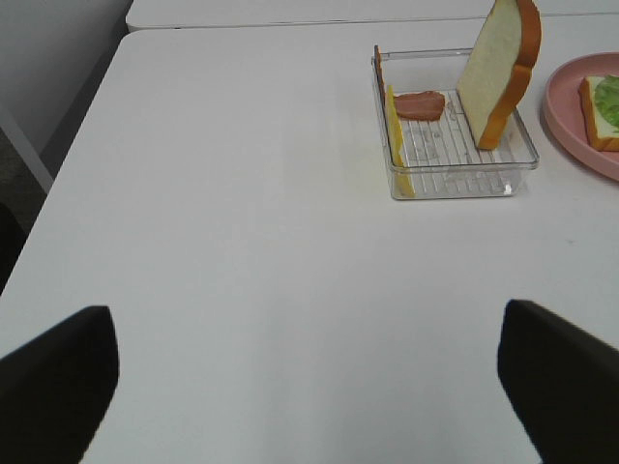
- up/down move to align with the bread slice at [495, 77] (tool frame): Up: 27 millimetres.
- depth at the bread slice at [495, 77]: 473 millimetres.
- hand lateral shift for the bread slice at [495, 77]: Right: 190 millimetres.
